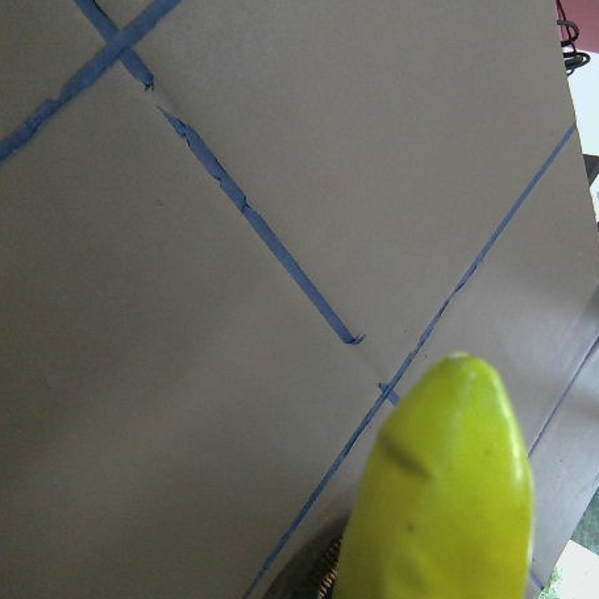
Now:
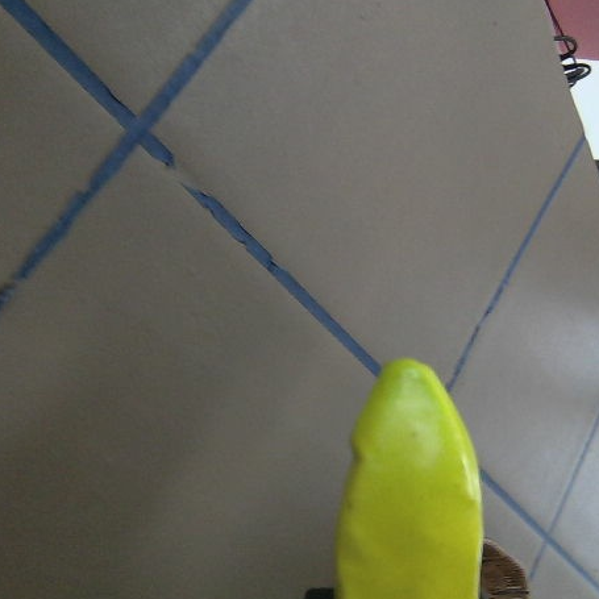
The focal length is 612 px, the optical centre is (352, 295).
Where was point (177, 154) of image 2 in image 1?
[157, 77]
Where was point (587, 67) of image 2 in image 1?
[586, 57]
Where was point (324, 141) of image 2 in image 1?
[312, 87]
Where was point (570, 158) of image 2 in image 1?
[558, 146]
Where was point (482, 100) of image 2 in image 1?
[477, 72]
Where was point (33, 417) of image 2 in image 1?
out of view
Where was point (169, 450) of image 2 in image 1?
[120, 382]
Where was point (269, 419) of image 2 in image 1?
[226, 364]
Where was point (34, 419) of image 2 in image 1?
out of view
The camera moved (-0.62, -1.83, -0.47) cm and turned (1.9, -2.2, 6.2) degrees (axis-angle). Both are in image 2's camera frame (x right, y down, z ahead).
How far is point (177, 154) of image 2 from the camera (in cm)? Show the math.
Match in image 1: (157, 77)
Lens distortion: small
With the camera's turn undone = (157, 77) rotated by (-1.9, 2.2, -6.2) degrees = (164, 122)
Parallax in y = 122 − 154 = -32 px
Pixels from centre = 122 − 295 = -173 px
Depth = (focal length × move down − pixels from centre × move ahead) ÷ parallax = (612 × (-1.83) − (-173) × (-0.47)) ÷ (-32) = (-1119.96 − 81.31) ÷ (-32) = -1201.27 ÷ (-32) = 37.5 cm
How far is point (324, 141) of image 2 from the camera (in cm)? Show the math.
Match in image 1: (312, 87)
Lens distortion: small
With the camera's turn undone = (312, 87) rotated by (-1.9, 2.2, -6.2) degrees = (315, 114)
Parallax in y = 114 − 141 = -27 px
Pixels from centre = 114 − 295 = -181 px
Depth = (focal length × move down − pixels from centre × move ahead) ÷ parallax = (612 × (-1.83) − (-181) × (-0.47)) ÷ (-27) = (-1119.96 − 85.07) ÷ (-27) = -1205.03 ÷ (-27) = 44.6 cm
